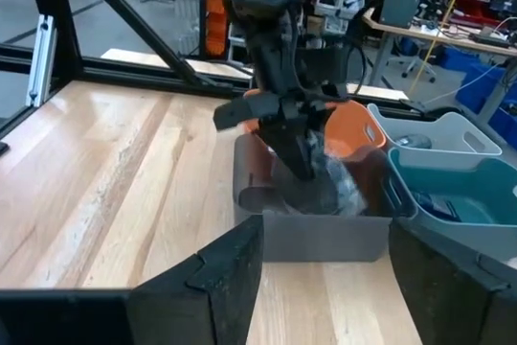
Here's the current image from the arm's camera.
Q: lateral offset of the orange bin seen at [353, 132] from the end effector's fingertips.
right 88 millimetres
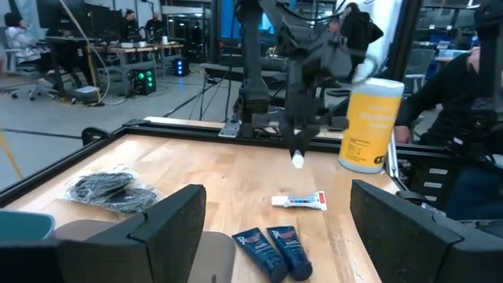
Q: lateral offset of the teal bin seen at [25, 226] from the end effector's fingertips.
left 276 millimetres
